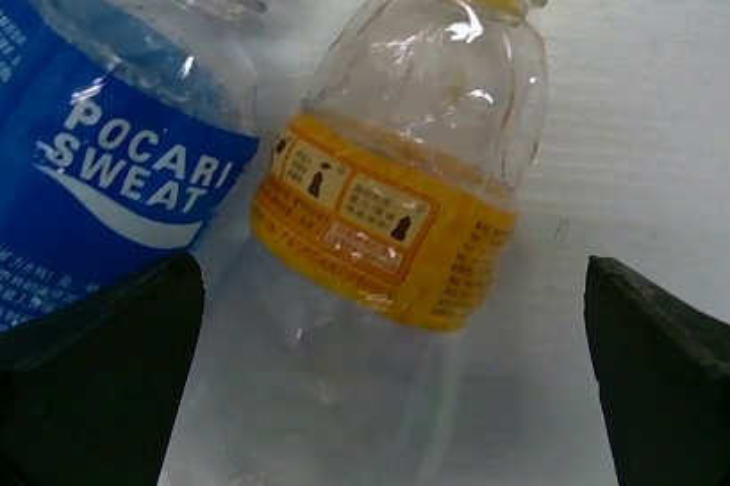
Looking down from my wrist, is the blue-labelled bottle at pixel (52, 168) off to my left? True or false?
True

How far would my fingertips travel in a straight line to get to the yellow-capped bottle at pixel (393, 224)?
21mm.

